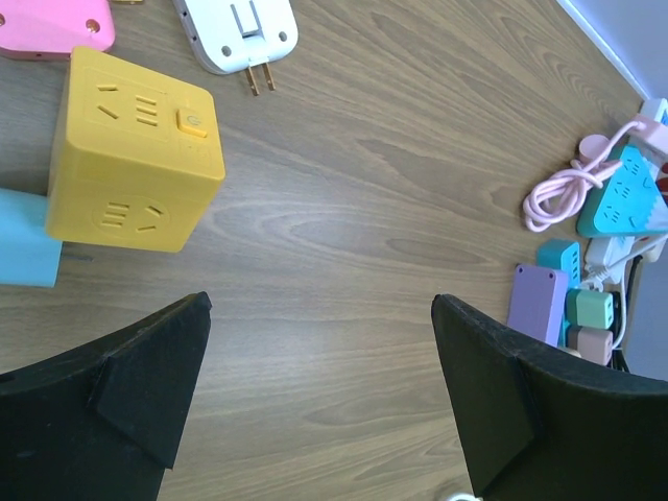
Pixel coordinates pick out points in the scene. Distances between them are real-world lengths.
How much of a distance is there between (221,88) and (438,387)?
0.35m

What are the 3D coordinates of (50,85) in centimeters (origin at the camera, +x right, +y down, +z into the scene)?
(-13.9, -8.3, 19.6)

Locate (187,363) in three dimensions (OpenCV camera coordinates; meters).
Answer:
(-0.048, 0.034, 0.130)

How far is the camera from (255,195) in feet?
0.88

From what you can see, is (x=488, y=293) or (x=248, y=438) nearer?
(x=248, y=438)

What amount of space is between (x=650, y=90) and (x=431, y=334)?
1.981 ft

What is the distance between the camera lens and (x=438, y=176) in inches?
14.83

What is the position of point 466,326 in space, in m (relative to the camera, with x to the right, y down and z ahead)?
(0.036, 0.019, 0.113)

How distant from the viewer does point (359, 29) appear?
0.30 m

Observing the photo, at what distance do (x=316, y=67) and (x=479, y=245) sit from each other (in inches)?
9.95

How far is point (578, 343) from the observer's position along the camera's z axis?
0.51 meters

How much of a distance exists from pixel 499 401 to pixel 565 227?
1.766ft

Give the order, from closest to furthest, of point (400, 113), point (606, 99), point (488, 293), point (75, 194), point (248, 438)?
point (75, 194) < point (248, 438) < point (400, 113) < point (488, 293) < point (606, 99)

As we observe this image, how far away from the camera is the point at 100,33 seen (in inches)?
7.57

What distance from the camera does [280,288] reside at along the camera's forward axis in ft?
0.95

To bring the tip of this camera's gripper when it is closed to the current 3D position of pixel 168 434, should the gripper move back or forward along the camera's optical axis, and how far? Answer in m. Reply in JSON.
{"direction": "back", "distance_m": 0.034}

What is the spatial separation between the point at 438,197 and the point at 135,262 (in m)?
0.26

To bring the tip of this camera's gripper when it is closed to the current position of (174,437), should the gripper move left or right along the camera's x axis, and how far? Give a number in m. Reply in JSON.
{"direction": "left", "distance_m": 0.042}

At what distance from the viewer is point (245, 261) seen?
0.892 ft

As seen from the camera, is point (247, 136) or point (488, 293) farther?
point (488, 293)

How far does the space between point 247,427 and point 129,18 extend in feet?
0.86

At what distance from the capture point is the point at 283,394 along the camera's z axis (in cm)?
30.5

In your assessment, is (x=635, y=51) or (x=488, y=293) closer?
(x=488, y=293)

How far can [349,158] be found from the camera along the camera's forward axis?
0.31m

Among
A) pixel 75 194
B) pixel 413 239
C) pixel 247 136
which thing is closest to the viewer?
pixel 75 194

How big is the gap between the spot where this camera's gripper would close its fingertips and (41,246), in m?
0.13

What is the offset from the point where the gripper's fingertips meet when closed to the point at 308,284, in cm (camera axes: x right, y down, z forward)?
(-1.5, 0.5, 15.5)
